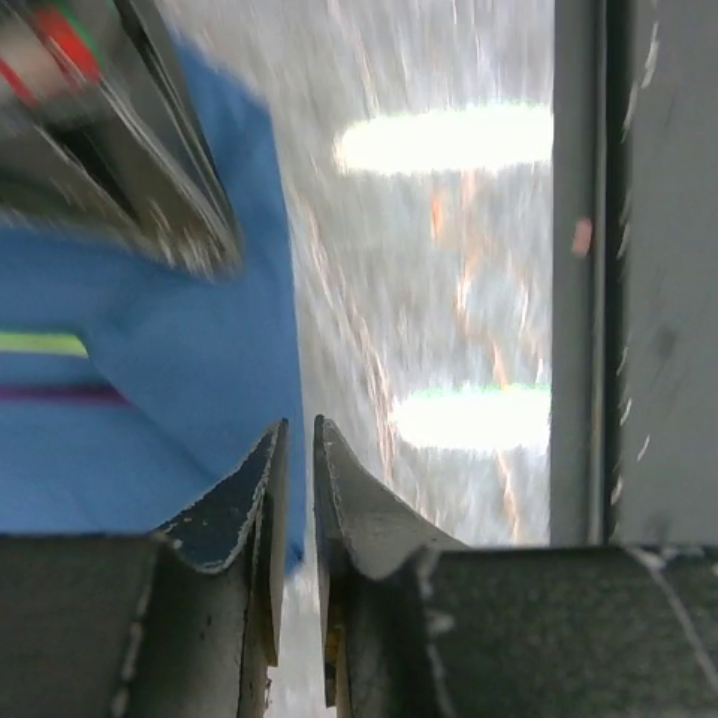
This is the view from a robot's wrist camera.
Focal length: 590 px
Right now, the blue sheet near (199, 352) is 77mm from the gripper tips.
